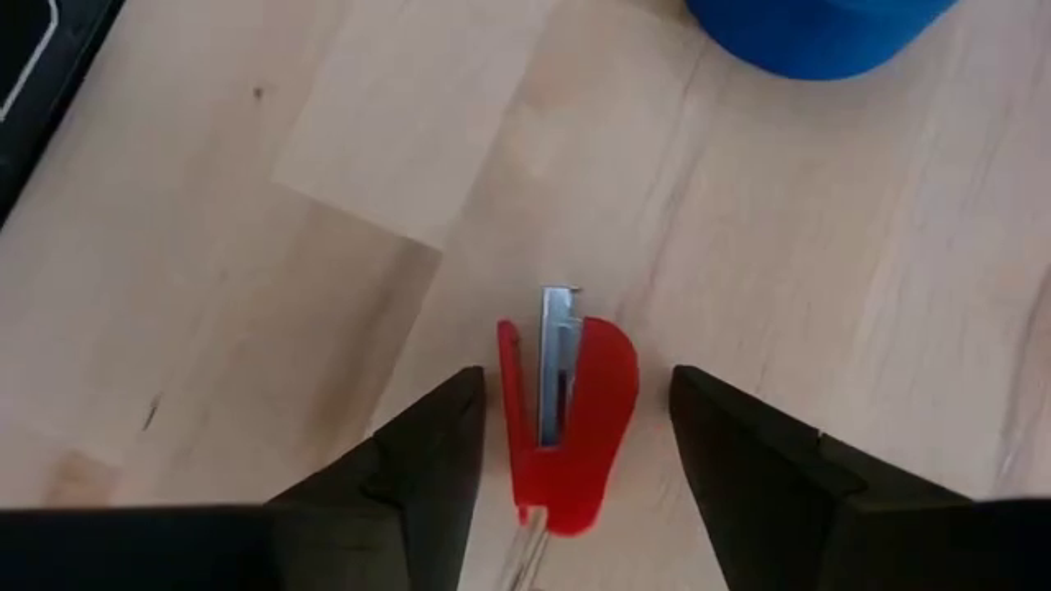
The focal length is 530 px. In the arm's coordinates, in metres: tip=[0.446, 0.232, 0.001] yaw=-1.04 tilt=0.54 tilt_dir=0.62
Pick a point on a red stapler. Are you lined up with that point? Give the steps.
Red stapler: pixel (562, 421)
Spot straight below the gripper: (586, 385)
Error right in the picture ≈ -0.005 m
Error up in the picture ≈ -0.007 m
Picture right, in the arm's axes = (cos(yaw), sin(yaw)) = (cos(-1.04), sin(-1.04)) = (0.506, -0.862)
Picture up, in the arm's axes = (-sin(yaw), cos(yaw)) = (0.862, 0.506)
Move = error right × picture right + error up × picture up = -0.005 × (0.506, -0.862) + (-0.007) × (0.862, 0.506) = (-0.009, 0.001) m
Target = tip + move = (0.446, 0.232) + (-0.009, 0.001) = (0.437, 0.233) m
Length of the move = √((-0.009)² + 0.001²) = 0.009 m
Lined up (within 0.02 m)? 0.009 < 0.02, so yes
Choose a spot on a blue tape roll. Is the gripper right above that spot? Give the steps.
Blue tape roll: pixel (816, 35)
Spot straight below the gripper: (586, 385)
Error right in the picture ≈ 0.049 m
Error up in the picture ≈ 0.073 m
Picture right, in the arm's axes = (cos(yaw), sin(yaw)) = (cos(-1.04), sin(-1.04)) = (0.506, -0.862)
Picture up, in the arm's axes = (-sin(yaw), cos(yaw)) = (0.862, 0.506)
Move = error right × picture right + error up × picture up = 0.049 × (0.506, -0.862) + 0.073 × (0.862, 0.506) = (0.088, -0.005) m
Target = tip + move = (0.446, 0.232) + (0.088, -0.005) = (0.534, 0.227) m
Length of the move = √(0.088² + (-0.005)²) = 0.088 m
Lined up (within 0.02 m)? 0.088 ≥ 0.02, so no
